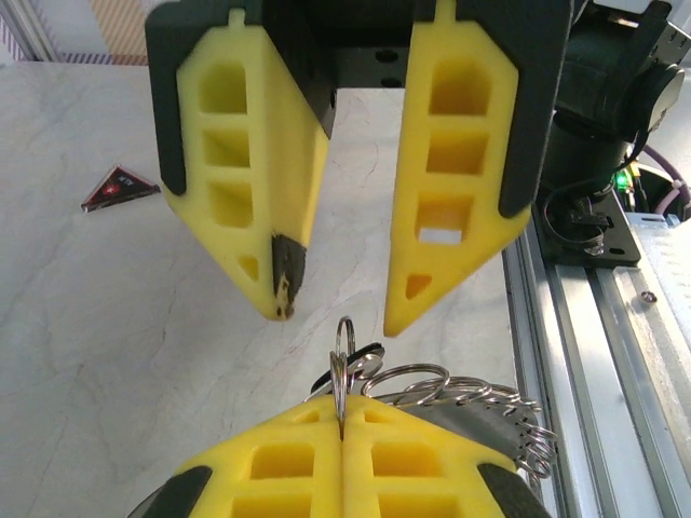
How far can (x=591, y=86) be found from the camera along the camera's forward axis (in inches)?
11.27

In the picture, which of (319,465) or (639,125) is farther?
(639,125)

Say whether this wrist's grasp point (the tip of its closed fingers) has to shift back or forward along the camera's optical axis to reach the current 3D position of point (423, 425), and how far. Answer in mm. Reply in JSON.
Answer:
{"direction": "back", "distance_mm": 17}

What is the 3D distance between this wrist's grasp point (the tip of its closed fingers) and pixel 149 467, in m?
0.192

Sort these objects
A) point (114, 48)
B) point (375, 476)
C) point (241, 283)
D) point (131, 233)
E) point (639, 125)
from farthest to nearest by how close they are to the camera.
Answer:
point (114, 48), point (131, 233), point (639, 125), point (241, 283), point (375, 476)

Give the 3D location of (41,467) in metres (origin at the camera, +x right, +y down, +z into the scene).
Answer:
(-0.166, 0.116, 0.234)

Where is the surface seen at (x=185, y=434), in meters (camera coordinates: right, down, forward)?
(-0.089, 0.101, 0.244)

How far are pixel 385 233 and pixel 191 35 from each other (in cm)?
28.4

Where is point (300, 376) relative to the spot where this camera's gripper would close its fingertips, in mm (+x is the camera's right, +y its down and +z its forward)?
(-25, 38, 176)

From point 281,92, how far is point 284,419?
67 mm

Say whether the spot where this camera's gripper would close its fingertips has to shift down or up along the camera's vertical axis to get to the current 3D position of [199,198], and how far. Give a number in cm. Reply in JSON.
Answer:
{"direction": "up", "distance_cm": 4.9}

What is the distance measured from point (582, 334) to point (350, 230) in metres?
0.189

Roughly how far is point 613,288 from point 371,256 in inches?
7.08

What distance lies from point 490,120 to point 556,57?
0.56 inches

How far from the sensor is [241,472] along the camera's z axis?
0.064 meters

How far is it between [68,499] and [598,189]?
1.392 ft

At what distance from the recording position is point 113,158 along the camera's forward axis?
1.493 ft

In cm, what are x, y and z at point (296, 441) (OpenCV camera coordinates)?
(-0.7, 3.1, 7.2)

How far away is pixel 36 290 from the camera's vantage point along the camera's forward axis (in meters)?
0.325

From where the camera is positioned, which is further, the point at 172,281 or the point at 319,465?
the point at 172,281

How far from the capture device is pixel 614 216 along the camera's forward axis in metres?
0.350

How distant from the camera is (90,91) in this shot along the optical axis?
0.575 metres

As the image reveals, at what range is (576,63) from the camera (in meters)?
0.287

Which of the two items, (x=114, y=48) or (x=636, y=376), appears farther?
(x=114, y=48)

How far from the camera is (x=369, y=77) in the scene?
13.1 centimetres

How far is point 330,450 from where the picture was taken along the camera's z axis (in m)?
0.068

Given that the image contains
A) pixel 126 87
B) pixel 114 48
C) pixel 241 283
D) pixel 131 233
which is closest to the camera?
pixel 241 283
